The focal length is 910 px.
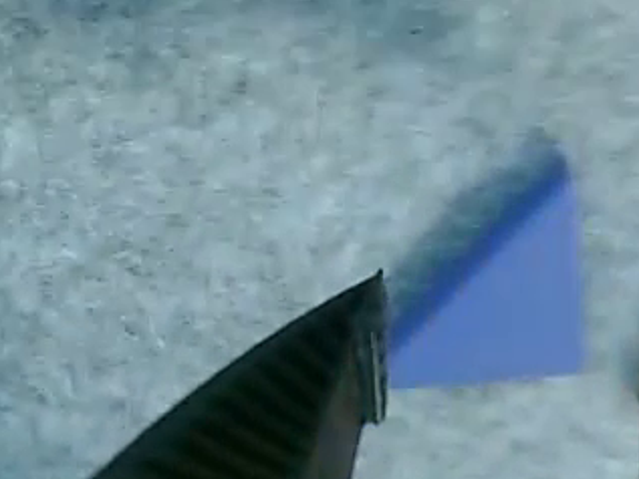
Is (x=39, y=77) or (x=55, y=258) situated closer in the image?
(x=39, y=77)

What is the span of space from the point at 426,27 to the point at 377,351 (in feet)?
0.183

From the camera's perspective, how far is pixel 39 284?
0.190 meters

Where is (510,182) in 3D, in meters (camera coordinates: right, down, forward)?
(0.035, -0.010, 0.163)

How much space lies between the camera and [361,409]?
125mm

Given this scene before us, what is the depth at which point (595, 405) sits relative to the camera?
0.629ft

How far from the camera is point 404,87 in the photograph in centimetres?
15.5

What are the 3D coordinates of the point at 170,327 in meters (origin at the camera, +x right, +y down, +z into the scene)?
(-0.030, 0.018, 0.192)

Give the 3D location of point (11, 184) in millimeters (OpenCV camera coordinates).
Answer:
(-57, -11, 176)

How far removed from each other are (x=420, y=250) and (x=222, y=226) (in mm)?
38

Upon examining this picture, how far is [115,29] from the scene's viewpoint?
15.5 cm

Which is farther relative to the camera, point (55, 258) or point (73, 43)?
point (55, 258)

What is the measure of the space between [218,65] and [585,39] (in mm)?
62

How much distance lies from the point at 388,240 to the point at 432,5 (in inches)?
1.89

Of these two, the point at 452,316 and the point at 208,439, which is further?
the point at 452,316

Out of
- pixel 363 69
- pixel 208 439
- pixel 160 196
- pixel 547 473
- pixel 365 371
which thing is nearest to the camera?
pixel 208 439

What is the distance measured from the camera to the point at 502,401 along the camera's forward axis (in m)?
0.194

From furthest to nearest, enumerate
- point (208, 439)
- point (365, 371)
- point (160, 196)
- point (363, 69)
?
point (160, 196) > point (363, 69) > point (365, 371) > point (208, 439)

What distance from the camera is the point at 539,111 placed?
0.506 ft

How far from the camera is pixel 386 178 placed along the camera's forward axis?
0.544 ft

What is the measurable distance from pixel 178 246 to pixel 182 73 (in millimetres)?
37

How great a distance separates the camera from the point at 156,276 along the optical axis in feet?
0.607

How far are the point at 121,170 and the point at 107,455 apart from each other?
77mm
